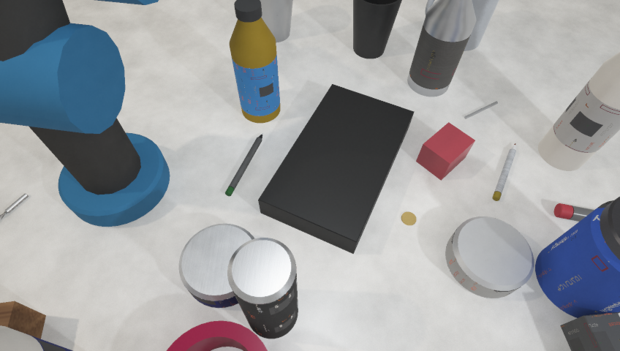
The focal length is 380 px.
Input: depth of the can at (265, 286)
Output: The estimated depth of the can at (265, 286) from the camera is 285mm.
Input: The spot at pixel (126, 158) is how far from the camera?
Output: The spot at pixel (126, 158) has a depth from the camera of 429mm.
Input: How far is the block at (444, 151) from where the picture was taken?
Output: Measured from the camera, the block at (444, 151) is 481mm away.
